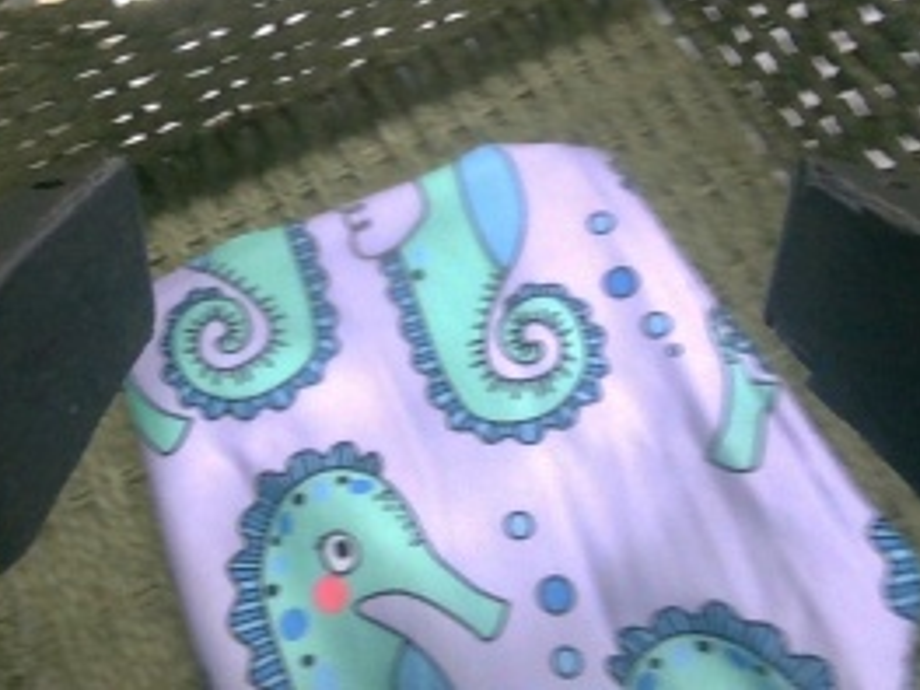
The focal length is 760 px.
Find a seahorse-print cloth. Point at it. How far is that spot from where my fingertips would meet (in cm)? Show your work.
Where the fingertips would meet: at (442, 237), depth: about 10.8 cm
Seahorse-print cloth: at (505, 488), depth: about 17.8 cm
Ahead = object depth - fingertip depth = 17.8 - 10.8 = 7.0 cm
Right of the fingertips: about 1.8 cm
Down from the fingertips: about 5.6 cm
Straight-line distance = sqrt(ahead^2 + right^2 + down^2) = sqrt(7.0^2 + 1.8^2 + 5.6^2) = 9.1 cm
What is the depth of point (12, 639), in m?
0.18
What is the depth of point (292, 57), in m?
0.22
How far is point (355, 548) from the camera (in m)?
0.17
